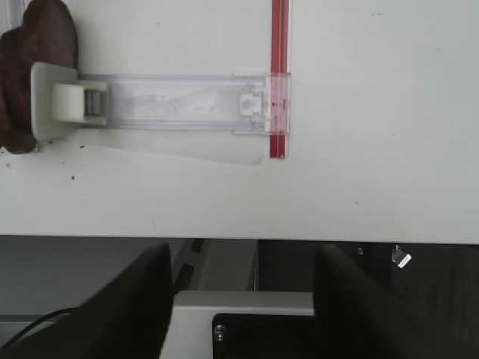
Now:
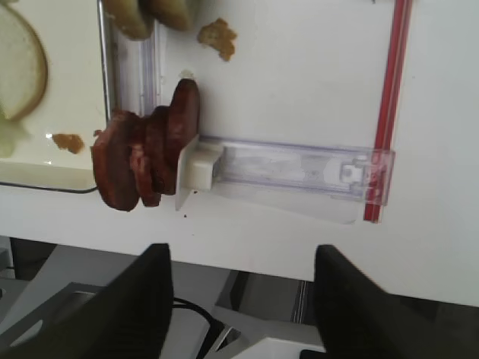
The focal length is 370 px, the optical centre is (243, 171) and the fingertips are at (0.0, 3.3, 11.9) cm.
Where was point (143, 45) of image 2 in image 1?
out of view
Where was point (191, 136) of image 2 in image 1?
[59, 62]
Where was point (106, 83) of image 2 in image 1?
out of view
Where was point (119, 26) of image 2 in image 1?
out of view
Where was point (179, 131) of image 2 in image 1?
[33, 42]
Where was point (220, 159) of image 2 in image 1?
[103, 96]
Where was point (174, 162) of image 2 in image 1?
[27, 78]
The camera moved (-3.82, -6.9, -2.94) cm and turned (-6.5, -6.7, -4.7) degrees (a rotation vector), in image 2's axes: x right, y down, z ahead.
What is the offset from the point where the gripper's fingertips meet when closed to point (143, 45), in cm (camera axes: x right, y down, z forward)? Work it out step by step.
Match in image 1: out of view, so can't triangulate
Depth ≈ 25.9 cm
Right of the camera = (x − centre x) × depth / focal length = (143 − 243) × 25.9 / 370 = -7.0 cm
Down from the camera = (y − centre y) × depth / focal length = (45 − 171) × 25.9 / 370 = -8.8 cm
Offset = (right, down, depth) − fingertips = (-7.0, -8.8, 25.9) − (0.0, 3.3, 11.9) = (-7.0, -12.1, 14.0) cm
Between the fingers? no
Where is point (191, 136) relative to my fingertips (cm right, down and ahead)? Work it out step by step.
Match in image 1: (59, 62)
Lens distortion: small
Without the rotation = (59, 62) rotated by (6.5, 6.7, 4.7) degrees = (115, 8)
Shift in y = 8 − 136 = -128 px
Pixels from centre = 8 − 171 = -163 px
Depth = (focal length × move down − pixels from centre × move ahead) / shift = (370 × (-6.9) − (-163) × (-2.94)) / (-128) = (-2553 − 479.22) / (-128) = -3032.22 / (-128) = 23.7 cm
Right of the camera = (x − centre x) × depth / focal length = (191 − 243) × 23.7 / 370 = -3.3 cm
Down from the camera = (y − centre y) × depth / focal length = (136 − 171) × 23.7 / 370 = -2.2 cm
Offset = (right, down, depth) − fingertips = (-3.3, -2.2, 23.7) − (0.0, 3.3, 11.9) = (-3.3, -5.5, 11.8) cm
Between the fingers? no
